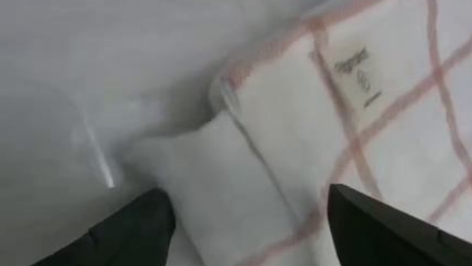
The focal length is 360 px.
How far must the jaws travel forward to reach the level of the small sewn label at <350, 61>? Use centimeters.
The fingertips would draw level with the small sewn label at <350, 61> after a forward move of 3.8 cm.
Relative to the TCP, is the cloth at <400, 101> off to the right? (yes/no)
Yes
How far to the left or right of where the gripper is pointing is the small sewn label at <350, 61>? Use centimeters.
Taken left-right from the claw, the small sewn label at <350, 61> is located 4.0 cm right.
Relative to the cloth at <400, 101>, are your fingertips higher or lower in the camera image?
The fingertips are lower in the camera image.
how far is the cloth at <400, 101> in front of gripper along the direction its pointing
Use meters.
To be level with the cloth at <400, 101>, the gripper must still advance 0.051 m.
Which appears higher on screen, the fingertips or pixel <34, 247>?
In the picture, the fingertips appear higher than pixel <34, 247>.
